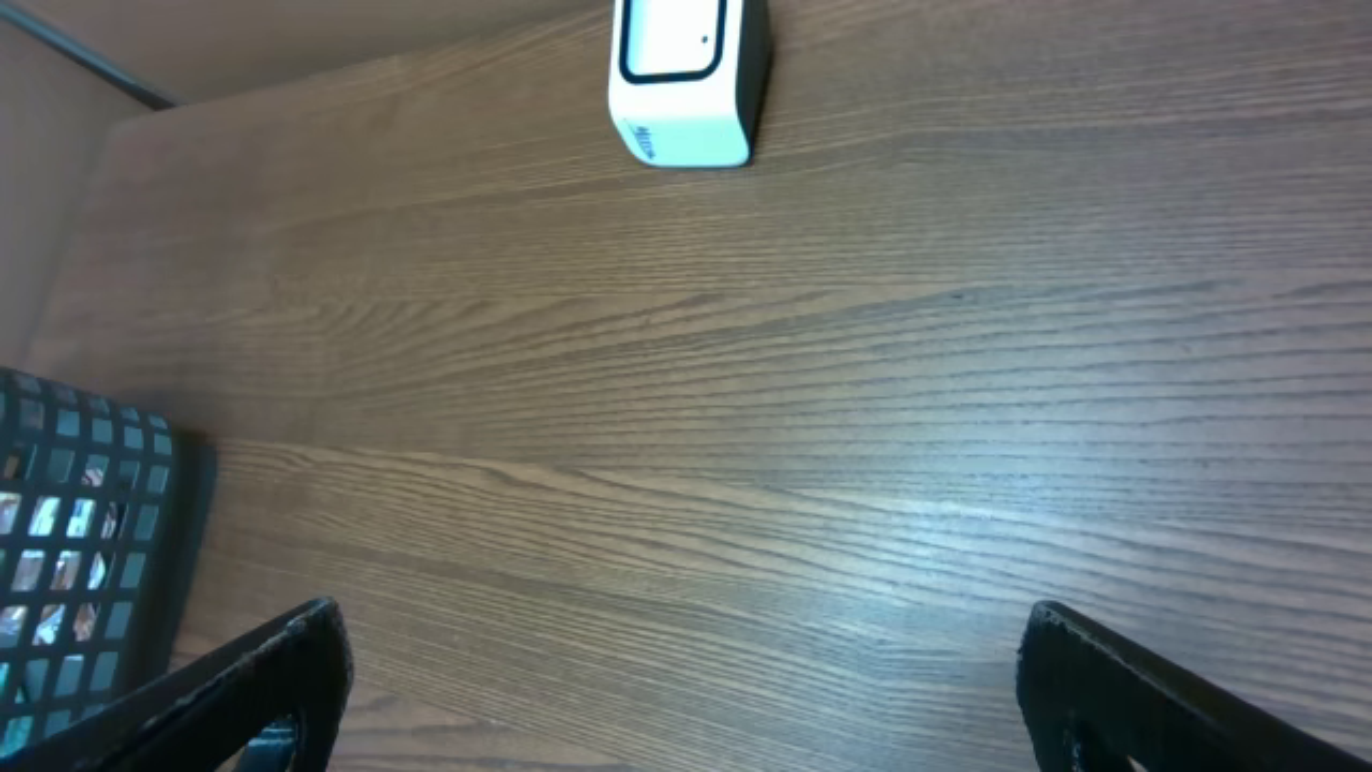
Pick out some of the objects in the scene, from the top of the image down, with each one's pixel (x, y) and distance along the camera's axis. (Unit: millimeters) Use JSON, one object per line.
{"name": "white box", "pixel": [689, 78], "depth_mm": 423}
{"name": "dark plastic basket", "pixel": [103, 505], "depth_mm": 513}

